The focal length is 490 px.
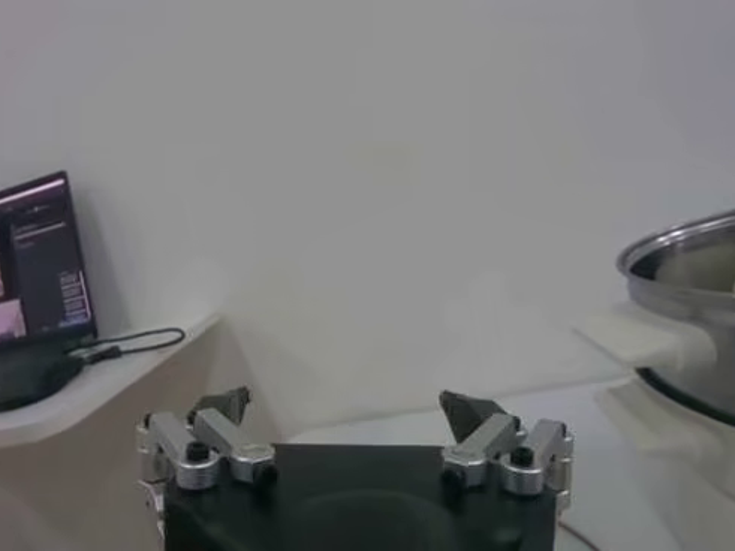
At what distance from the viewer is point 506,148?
2.093 ft

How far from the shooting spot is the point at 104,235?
2.385 feet

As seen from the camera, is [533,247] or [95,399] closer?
[95,399]

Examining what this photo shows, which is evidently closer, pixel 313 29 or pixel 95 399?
pixel 95 399

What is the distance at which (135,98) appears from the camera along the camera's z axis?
689 millimetres

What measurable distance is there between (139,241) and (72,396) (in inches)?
12.78

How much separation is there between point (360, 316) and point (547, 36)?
42.3 centimetres

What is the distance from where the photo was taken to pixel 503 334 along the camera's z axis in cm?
67.4

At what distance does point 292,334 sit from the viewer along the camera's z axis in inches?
28.03

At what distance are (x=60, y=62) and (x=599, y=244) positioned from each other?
0.800 meters

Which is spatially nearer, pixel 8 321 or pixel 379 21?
pixel 379 21

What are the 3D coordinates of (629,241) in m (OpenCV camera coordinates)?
(0.323, -0.042, 0.637)

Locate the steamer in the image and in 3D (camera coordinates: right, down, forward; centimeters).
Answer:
[728,315], at (18.4, 2.0, 26.5)

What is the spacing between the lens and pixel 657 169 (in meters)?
0.620

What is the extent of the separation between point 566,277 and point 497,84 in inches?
10.20

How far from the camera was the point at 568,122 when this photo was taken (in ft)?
2.048

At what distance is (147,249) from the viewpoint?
2.365 ft

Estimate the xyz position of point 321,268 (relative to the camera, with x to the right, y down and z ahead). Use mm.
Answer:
(-67, -9, 692)
